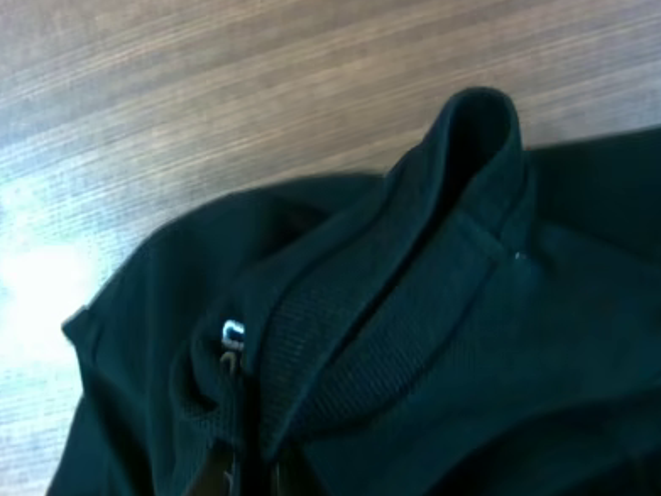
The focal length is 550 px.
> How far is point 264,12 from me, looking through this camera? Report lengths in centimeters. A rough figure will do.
20 cm
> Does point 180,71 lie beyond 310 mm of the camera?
No
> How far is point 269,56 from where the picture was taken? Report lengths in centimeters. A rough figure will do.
20 cm
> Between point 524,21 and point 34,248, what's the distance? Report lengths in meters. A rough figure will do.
0.20 m
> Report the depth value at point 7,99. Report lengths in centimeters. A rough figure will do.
20 cm
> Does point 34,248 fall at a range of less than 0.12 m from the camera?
No
